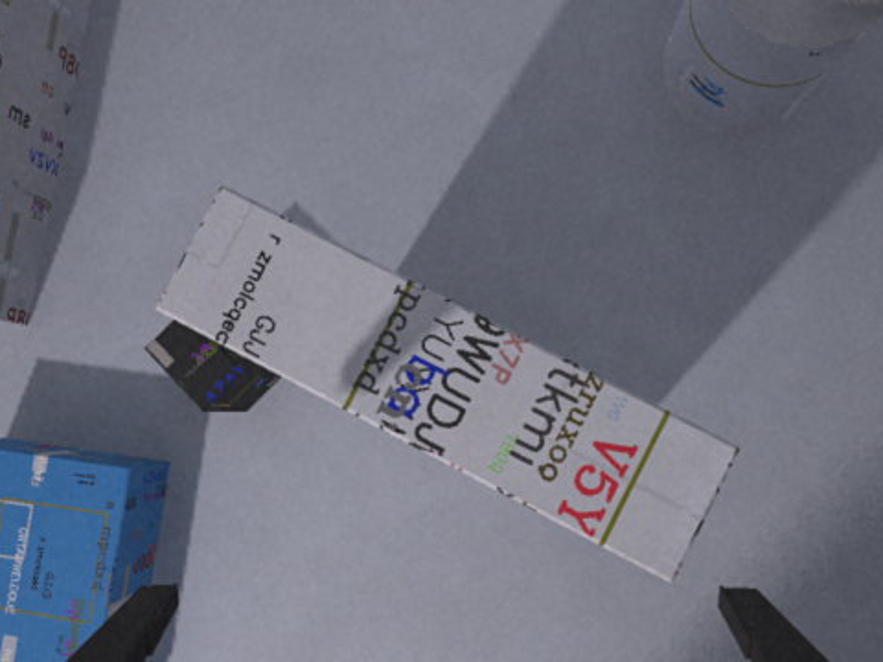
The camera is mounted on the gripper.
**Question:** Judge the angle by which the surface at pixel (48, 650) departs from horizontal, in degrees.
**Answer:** 0

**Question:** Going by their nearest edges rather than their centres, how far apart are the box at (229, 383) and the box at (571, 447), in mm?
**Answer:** 28

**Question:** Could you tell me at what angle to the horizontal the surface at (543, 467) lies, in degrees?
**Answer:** 0

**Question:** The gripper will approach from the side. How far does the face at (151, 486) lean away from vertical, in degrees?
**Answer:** 0

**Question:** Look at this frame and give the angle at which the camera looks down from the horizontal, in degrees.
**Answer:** 83

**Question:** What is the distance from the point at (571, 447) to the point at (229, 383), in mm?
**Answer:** 196

